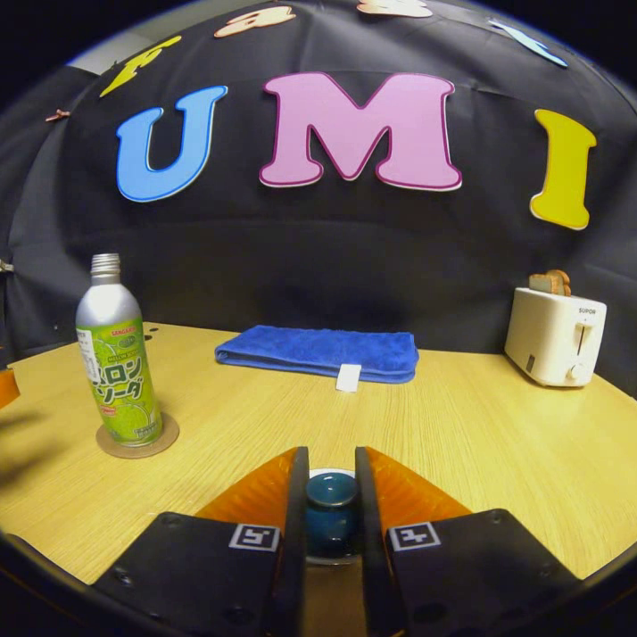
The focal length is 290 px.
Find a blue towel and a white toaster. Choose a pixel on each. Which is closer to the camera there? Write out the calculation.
Blue towel: at (278, 349), depth ≈ 52.9 cm
White toaster: at (556, 322), depth ≈ 35.8 cm
Comparison: 35.8 < 52.9
Closer: white toaster
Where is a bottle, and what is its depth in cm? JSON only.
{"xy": [108, 315], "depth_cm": 17.9}
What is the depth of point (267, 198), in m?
0.514
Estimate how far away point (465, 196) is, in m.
0.444
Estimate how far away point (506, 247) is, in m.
0.474
